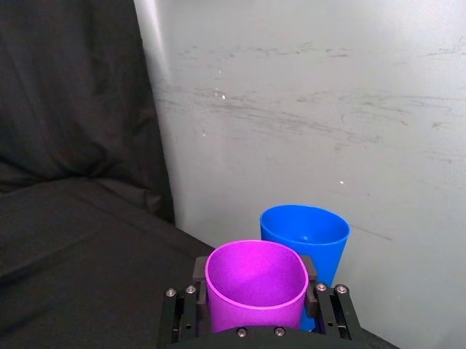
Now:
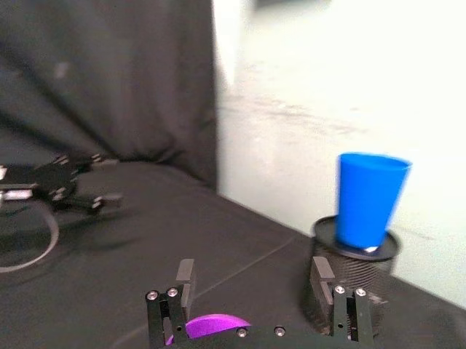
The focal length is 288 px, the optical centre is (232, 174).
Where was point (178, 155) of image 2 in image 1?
[113, 165]
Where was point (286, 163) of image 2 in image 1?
[236, 160]
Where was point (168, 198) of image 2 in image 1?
[93, 235]
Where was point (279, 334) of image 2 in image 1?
on the gripper
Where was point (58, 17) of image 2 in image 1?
out of view
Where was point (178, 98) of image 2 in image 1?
[99, 102]
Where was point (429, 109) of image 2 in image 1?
[381, 100]
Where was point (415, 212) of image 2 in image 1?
[373, 213]
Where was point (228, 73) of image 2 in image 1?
[161, 61]
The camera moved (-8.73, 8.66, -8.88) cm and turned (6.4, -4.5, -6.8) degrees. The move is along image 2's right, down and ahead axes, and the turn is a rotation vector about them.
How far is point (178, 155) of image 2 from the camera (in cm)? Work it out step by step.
Match in image 1: (113, 165)
Lens distortion: small
Without the rotation = (113, 165) rotated by (-6.4, 4.5, 6.8) degrees = (139, 185)
Shift in x = 139 - 178 = -39 px
Pixels from centre = 139 - 232 = -93 px
Depth = (focal length * move right - pixels from centre * move ahead) / shift = (288 * (-8.73) - (-93) * (-8.88)) / (-39) = (-2514.24 - 825.84) / (-39) = -3340.08 / (-39) = 85.6 cm
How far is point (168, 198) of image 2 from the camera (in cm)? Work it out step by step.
Match in image 1: (93, 235)
Lens distortion: small
Without the rotation = (93, 235) rotated by (-6.4, 4.5, 6.8) degrees = (109, 251)
Shift in x = 109 - 168 = -59 px
Pixels from centre = 109 - 232 = -123 px
Depth = (focal length * move right - pixels from centre * move ahead) / shift = (288 * (-8.73) - (-123) * (-8.88)) / (-59) = (-2514.24 - 1092.24) / (-59) = -3606.48 / (-59) = 61.1 cm
